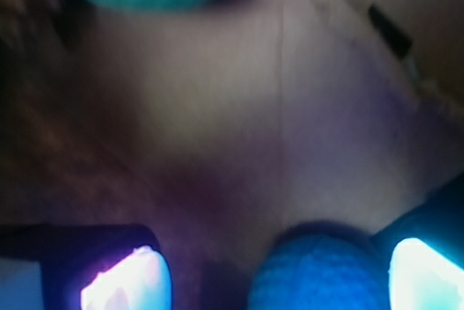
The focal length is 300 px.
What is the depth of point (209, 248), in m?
0.113
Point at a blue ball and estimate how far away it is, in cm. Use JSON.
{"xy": [311, 295], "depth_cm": 7.4}
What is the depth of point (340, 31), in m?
0.071
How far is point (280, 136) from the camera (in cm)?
8.7
